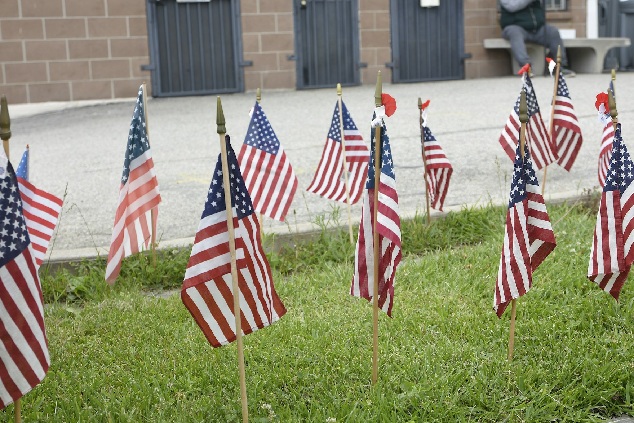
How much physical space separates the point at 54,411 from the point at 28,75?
1209 cm

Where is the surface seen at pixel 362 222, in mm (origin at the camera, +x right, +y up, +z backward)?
(200, -50, -3333)

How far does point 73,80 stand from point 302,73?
4.50 m

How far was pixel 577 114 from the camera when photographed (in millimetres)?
10431

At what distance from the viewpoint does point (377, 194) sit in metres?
3.23

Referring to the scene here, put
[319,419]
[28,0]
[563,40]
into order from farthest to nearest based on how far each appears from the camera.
[563,40], [28,0], [319,419]

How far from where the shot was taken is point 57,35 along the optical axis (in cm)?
1405

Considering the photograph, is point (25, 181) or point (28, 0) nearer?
point (25, 181)

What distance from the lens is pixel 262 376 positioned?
347 cm

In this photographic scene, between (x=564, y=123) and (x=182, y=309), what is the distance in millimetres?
3140

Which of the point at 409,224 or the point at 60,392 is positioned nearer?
the point at 60,392

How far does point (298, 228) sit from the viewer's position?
5561 millimetres

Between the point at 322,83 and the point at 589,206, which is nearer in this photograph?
the point at 589,206

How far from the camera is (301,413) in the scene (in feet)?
10.3

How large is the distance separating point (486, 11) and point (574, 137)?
38.5ft

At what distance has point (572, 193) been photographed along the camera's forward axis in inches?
245

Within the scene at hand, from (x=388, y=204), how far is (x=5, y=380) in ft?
5.40

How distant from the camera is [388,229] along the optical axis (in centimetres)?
322

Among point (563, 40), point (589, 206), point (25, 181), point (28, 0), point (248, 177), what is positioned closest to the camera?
point (25, 181)

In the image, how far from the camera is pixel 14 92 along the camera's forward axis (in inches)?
555

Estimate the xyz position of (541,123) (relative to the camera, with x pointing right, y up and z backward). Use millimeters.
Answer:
(1606, 629, -5367)

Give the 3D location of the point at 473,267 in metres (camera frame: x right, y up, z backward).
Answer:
(1.01, -0.36, -4.84)

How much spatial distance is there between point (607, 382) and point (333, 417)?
1233mm
